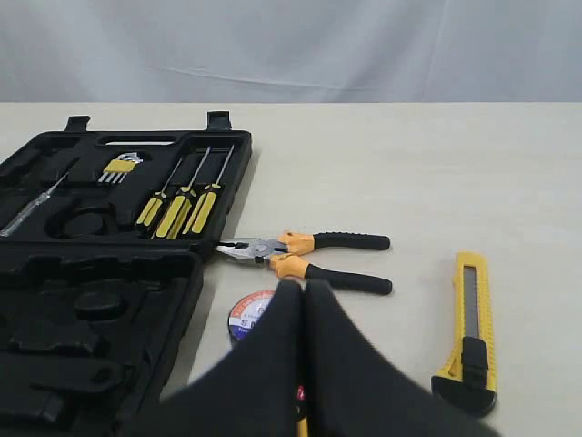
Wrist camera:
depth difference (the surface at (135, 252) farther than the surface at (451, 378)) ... 80 mm.
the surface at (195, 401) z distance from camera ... 62 mm.
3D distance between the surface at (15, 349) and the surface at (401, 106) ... 538 mm.
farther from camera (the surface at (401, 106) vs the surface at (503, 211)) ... The surface at (401, 106).
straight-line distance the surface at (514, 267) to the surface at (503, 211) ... 79 mm.
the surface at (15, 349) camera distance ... 292 mm.
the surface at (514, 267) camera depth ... 369 mm.
